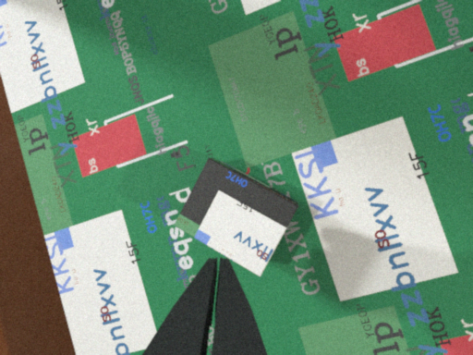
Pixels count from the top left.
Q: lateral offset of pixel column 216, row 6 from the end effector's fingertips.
Left 0.9 centimetres.
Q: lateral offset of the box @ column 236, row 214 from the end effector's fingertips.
Right 0.9 centimetres.
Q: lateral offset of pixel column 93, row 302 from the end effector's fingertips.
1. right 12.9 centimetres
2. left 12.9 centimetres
2. left 12.9 centimetres
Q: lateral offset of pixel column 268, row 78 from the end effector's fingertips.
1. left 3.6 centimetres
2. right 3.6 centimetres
2. right 3.6 centimetres
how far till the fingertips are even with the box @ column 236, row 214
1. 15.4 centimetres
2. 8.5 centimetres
2. 8.5 centimetres
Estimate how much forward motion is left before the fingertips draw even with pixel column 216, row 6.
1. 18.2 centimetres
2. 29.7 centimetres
1. 18.2 centimetres
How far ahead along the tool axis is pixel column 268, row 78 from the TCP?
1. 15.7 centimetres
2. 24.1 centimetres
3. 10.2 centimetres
1. 15.7 centimetres
